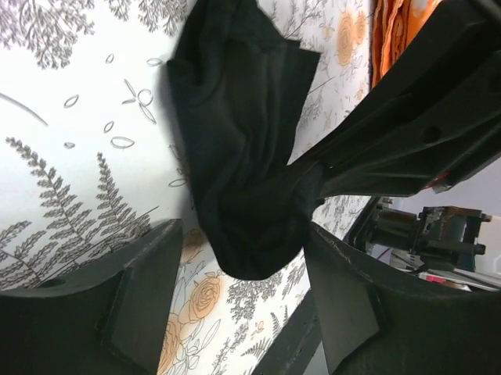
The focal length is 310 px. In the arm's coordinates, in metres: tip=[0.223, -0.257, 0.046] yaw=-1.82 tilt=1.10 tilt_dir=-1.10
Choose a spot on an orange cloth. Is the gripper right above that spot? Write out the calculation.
Orange cloth: at (399, 19)
Where the gripper would land: (231, 224)
Gap right in the image ≈ 0.275 m
Gap up in the image ≈ 0.152 m
Image right, in the arm's axes = (cos(yaw), sin(yaw)) = (cos(-1.82), sin(-1.82)) = (-0.247, -0.969)
Image up, in the arm's axes = (-sin(yaw), cos(yaw)) = (0.969, -0.247)
Move = gap right * image right + gap up * image up = 0.275 * (-0.247, -0.969) + 0.152 * (0.969, -0.247) = (0.079, -0.304) m
New position = tip + move = (0.223, -0.257) + (0.079, -0.304) = (0.302, -0.561) m
Length of the move = sqrt(0.079^2 + (-0.304)^2) = 0.314 m
Lined up (within 0.02 m)? 0.314 >= 0.02, so no
